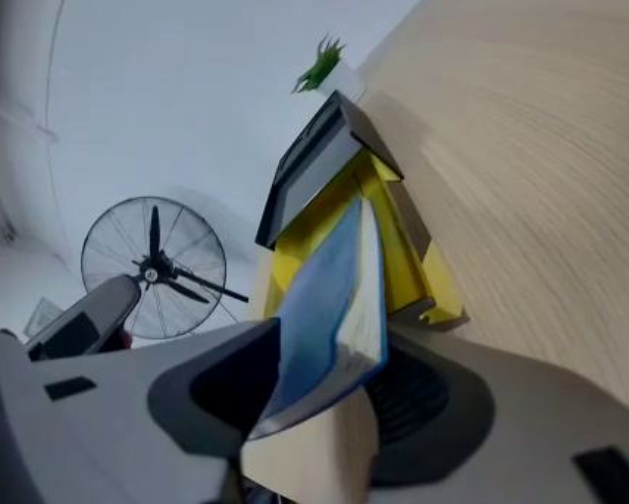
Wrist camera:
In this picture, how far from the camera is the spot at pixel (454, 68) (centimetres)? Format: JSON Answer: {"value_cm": 19.9}
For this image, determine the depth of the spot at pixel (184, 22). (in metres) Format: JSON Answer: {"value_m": 0.471}
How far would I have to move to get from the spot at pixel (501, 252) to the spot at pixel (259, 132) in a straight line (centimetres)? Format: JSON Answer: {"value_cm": 92.5}
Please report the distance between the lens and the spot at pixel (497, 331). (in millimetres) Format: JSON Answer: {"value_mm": 103}
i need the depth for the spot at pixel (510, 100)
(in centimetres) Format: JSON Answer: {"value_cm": 12.6}
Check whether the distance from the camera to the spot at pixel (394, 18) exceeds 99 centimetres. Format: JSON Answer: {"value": false}
